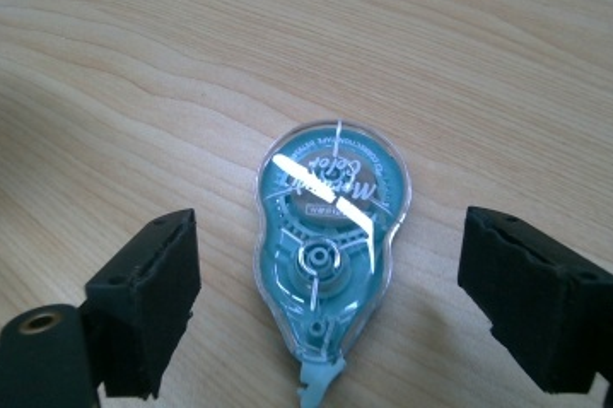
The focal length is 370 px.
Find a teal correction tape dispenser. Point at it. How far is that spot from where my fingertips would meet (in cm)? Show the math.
Where the fingertips would meet: pixel (325, 224), depth ≈ 11.2 cm
Teal correction tape dispenser: pixel (333, 181), depth ≈ 12.1 cm
Ahead = object depth − fingertip depth = 12.1 − 11.2 = 0.9 cm
Right of the fingertips ≈ 0.3 cm
Down from the fingertips ≈ -1.3 cm
Distance = √(ahead² + right² + down²) = √(0.9² + 0.3² + (-1.3)²) = 1.6 cm
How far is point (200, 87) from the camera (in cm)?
16.8
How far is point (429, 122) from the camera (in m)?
0.152
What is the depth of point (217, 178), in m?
0.143
